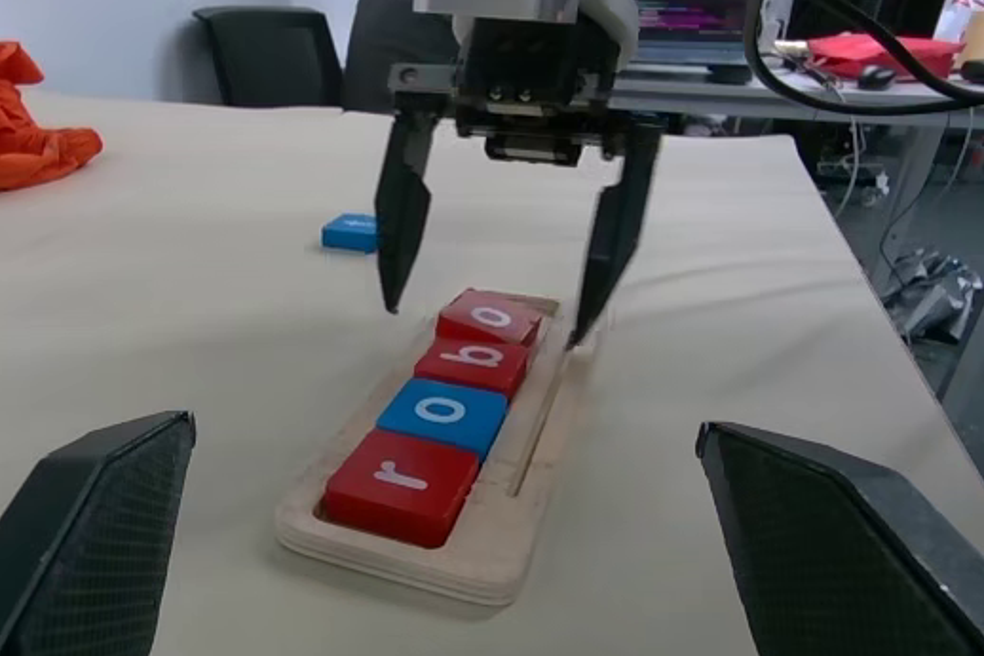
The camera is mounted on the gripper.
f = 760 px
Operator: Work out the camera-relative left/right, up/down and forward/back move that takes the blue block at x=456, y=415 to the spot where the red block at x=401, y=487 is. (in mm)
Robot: 15 left, 16 down, 28 back
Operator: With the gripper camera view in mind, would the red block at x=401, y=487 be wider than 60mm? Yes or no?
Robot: No.
